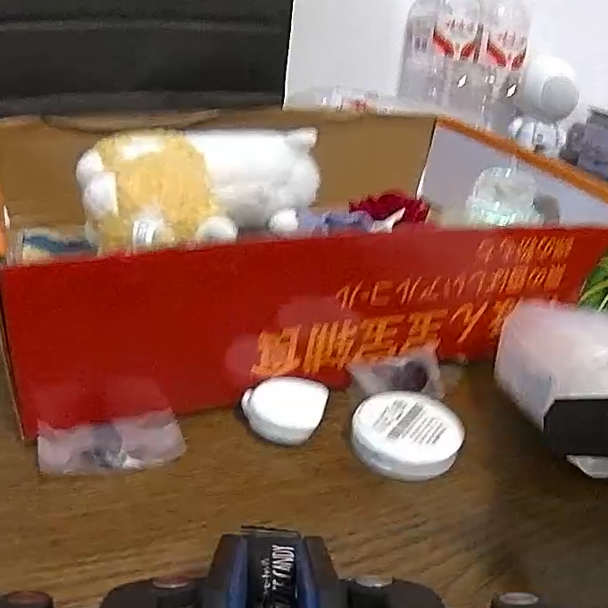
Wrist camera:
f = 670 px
If you cut out the white pod and the plush toy and pasted them in a row reversing their left-to-right order, which would be leftmost, the white pod or the plush toy? The white pod
Would the part of the frosted plastic case seen at (591, 353) survive a crop that discards the right half of the image? No
To move the view from the plush toy over to the white pod, should the frame pan left or right? Right
